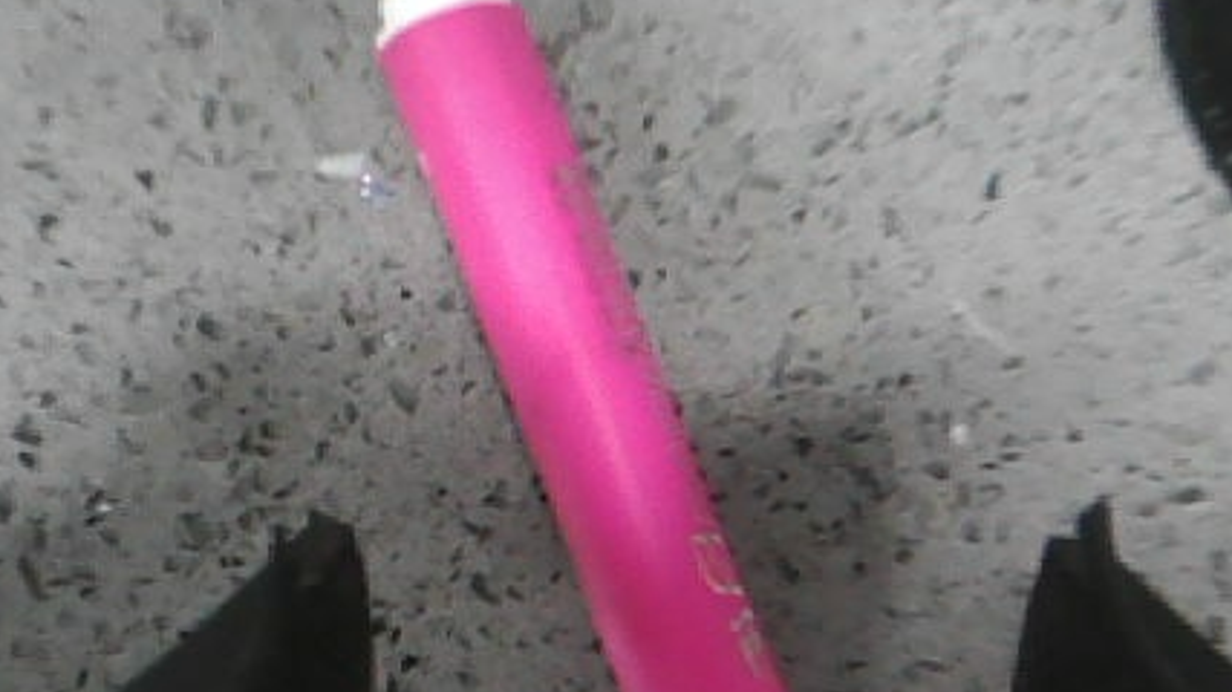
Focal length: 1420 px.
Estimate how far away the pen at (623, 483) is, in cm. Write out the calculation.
Actual size ≈ 1.5 cm
Edges: (555, 510), (692, 458)
Apparent size = √((692 - 555)² + (510 - 458)²) = 147 px
Depth = focal length · actual size / apparent size = 1420 · 1.5 / 147 = 14.5 cm
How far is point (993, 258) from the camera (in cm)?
16.3
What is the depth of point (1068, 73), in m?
0.17
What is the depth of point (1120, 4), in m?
0.17
